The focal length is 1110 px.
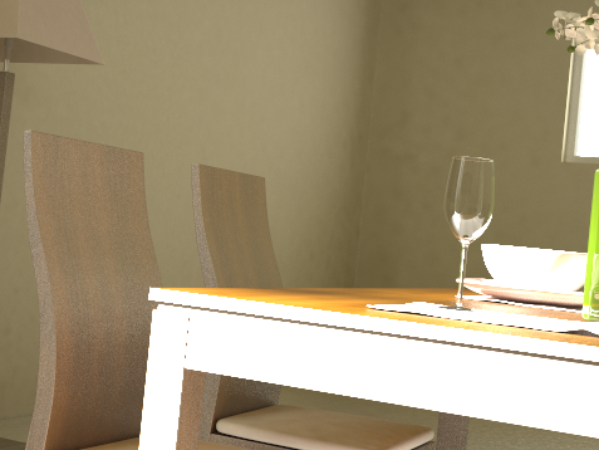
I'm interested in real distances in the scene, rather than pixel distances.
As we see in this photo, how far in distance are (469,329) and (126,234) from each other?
0.97 meters

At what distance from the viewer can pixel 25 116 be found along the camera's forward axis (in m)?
4.56

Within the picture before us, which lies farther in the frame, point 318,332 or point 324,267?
point 324,267

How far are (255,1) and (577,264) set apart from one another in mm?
4372

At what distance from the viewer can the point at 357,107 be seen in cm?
770

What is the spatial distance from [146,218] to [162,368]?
74 centimetres

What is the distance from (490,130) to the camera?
756 centimetres

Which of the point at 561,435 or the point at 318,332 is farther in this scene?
the point at 561,435

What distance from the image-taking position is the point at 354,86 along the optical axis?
7.63 meters

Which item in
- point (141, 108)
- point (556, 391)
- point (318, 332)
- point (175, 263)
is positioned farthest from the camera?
point (175, 263)

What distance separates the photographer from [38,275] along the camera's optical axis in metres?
1.89

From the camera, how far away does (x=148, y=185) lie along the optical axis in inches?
214

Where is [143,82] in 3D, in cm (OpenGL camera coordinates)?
(-75, 68, -532)

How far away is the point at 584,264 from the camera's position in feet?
7.13

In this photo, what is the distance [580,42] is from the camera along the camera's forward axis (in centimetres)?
200

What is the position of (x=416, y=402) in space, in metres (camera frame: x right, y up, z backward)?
(0.14, -0.22, -1.37)

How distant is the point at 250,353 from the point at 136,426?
73 centimetres

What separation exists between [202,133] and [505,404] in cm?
465

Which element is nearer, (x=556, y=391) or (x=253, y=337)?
(x=556, y=391)

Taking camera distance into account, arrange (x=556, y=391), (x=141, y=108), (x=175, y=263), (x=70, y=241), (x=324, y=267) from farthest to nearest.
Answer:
(x=324, y=267) > (x=175, y=263) > (x=141, y=108) > (x=70, y=241) > (x=556, y=391)

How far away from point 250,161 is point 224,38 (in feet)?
2.50

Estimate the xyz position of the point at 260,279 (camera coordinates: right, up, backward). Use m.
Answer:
(-0.09, -0.13, -2.63)

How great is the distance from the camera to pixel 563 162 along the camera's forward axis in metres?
7.34
